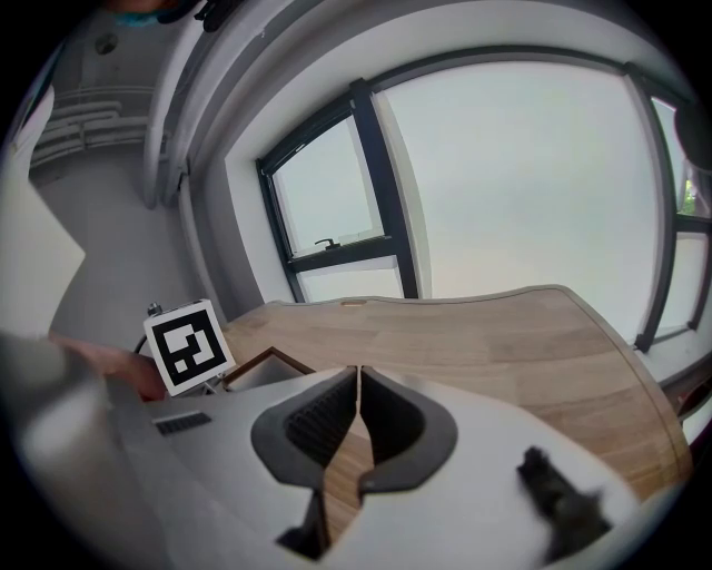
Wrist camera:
pixel (448, 330)/pixel (332, 294) farther from lens:
pixel (332, 294)
pixel (472, 333) camera depth:
29.2 centimeters
sensor-to-pixel (384, 180) distance:
69.7 centimeters
depth excess of pixel (289, 204) over pixel (398, 277):
23.4 centimeters
pixel (494, 177) camera range:
54.8 centimeters
